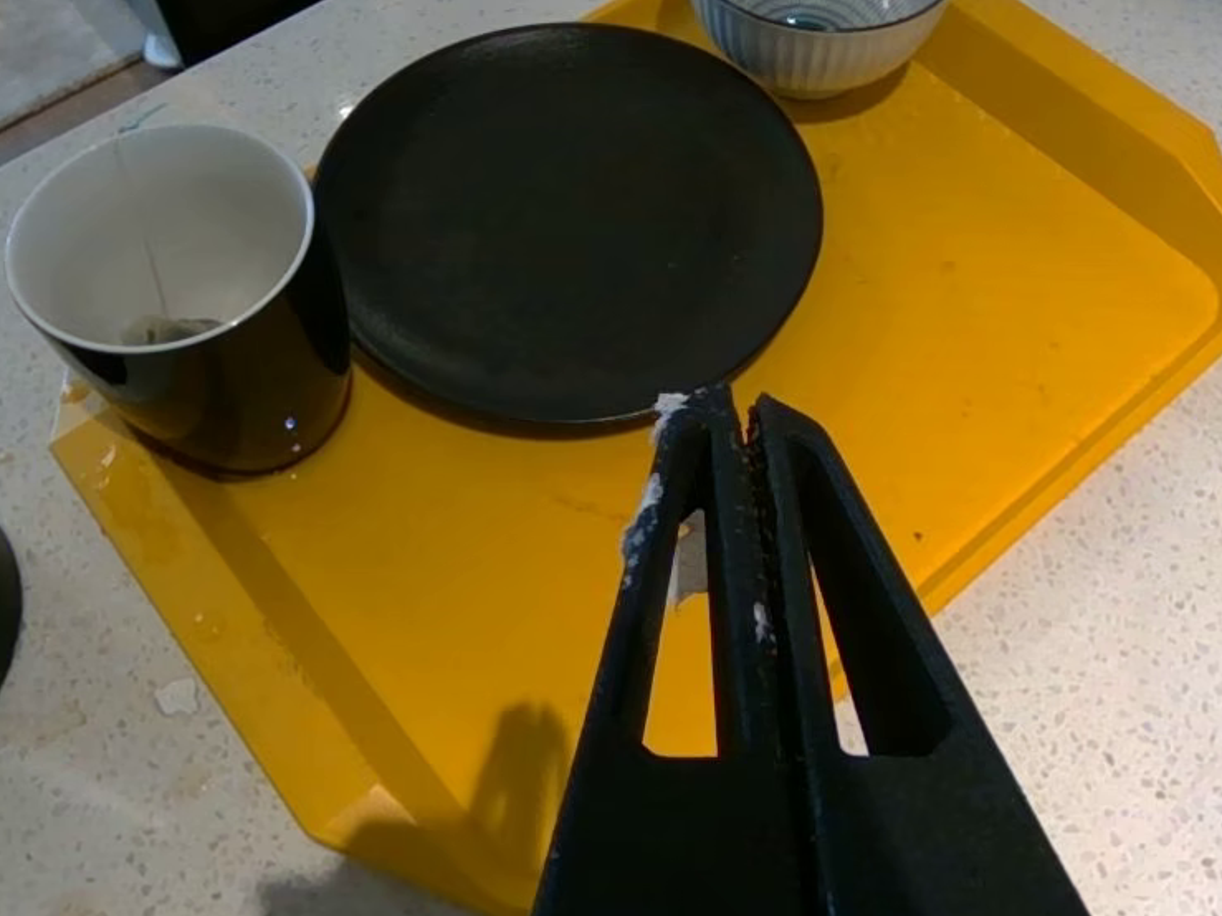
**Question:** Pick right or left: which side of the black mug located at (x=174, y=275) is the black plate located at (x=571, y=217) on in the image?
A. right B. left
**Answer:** A.

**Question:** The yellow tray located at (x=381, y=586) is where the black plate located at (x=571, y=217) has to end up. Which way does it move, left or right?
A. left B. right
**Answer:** A.

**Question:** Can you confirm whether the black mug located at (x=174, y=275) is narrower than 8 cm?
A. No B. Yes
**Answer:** A.

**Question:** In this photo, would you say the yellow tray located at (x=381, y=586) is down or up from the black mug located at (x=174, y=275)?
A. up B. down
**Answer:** B.

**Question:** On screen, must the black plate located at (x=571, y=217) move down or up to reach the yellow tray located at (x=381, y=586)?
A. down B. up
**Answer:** A.

